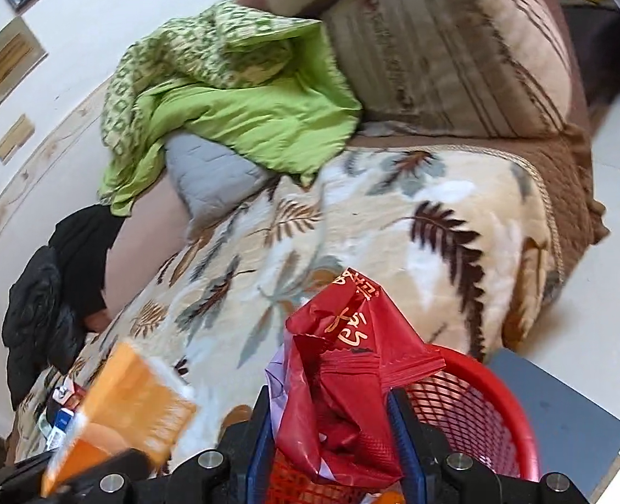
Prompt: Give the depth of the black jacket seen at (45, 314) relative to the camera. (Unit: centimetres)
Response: 73.4 centimetres.

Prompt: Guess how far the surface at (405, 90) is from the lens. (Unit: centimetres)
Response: 52.4 centimetres.

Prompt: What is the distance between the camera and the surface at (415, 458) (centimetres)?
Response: 7.2 centimetres.

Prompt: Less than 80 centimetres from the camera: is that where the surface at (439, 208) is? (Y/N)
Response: Y.

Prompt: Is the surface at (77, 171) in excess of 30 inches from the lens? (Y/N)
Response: Y.

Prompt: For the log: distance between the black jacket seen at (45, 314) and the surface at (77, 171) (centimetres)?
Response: 50.5 centimetres.

